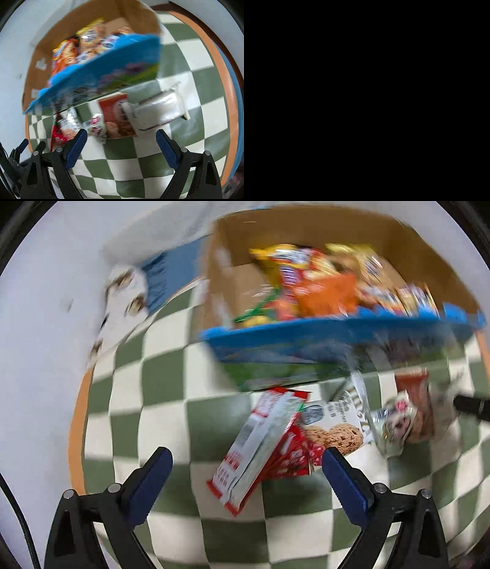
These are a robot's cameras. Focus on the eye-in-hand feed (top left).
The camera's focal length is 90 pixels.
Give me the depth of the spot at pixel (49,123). around 10.0 in
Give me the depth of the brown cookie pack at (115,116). around 7.6 in
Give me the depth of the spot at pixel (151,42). around 3.2 in
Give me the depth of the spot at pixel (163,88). around 6.7 in
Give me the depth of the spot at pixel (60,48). around 9.1 in
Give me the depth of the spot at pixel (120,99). around 7.5 in
